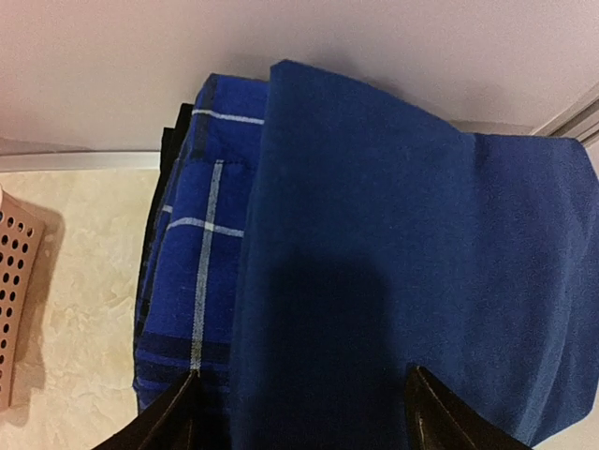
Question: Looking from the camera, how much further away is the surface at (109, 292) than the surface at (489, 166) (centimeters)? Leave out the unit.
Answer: 8.4

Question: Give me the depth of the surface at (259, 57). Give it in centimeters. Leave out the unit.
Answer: 17.6

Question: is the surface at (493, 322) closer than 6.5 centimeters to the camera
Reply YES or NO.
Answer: NO.

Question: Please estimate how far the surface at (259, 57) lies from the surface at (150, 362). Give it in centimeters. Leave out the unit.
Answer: 17.2

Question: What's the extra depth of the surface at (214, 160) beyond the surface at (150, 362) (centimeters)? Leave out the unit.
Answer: 4.9

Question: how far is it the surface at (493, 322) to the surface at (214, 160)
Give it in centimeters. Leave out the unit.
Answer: 15.1

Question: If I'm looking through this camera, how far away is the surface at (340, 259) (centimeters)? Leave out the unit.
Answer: 10.3

